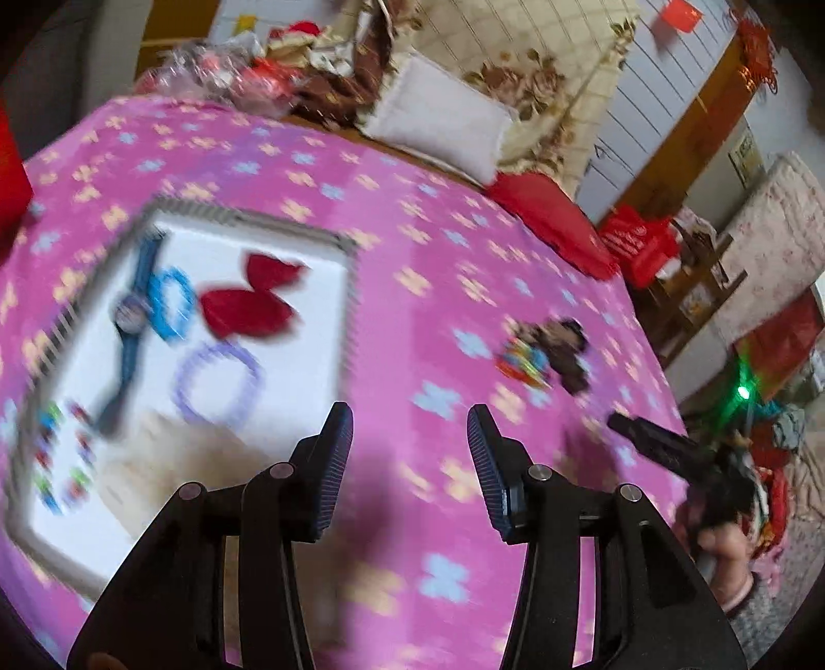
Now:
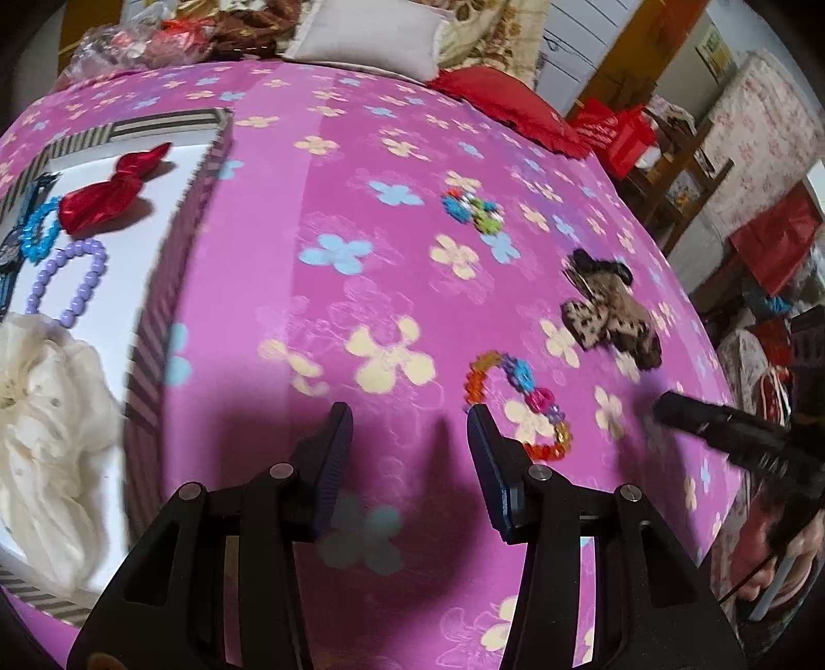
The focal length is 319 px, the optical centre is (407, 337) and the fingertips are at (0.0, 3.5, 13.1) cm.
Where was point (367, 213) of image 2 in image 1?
[452, 362]
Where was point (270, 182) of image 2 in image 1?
[385, 322]
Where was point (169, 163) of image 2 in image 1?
[298, 277]
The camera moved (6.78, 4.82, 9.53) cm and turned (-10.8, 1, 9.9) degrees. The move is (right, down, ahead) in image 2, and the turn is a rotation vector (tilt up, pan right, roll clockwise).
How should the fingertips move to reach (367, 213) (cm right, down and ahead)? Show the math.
Match in image 1: (452, 362)
Lens distortion: too large to triangulate
Depth ≈ 21.3 cm
Right of the camera ≈ -2.9 cm
Down from the camera ≈ -8.8 cm
Offset = (right, down, depth) − fingertips = (-2.9, -8.8, 21.3) − (0.0, 3.5, 13.1) = (-2.9, -12.3, 8.2) cm
Would closing now pinch that exact spot? no
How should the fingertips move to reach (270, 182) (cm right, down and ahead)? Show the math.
Match in image 1: (385, 322)
Lens distortion: too large to triangulate
Depth ≈ 19.9 cm
Right of the camera ≈ -10.1 cm
Down from the camera ≈ -11.5 cm
Offset = (right, down, depth) − fingertips = (-10.1, -11.5, 19.9) − (0.0, 3.5, 13.1) = (-10.1, -15.0, 6.8) cm
Would closing now pinch that exact spot? no
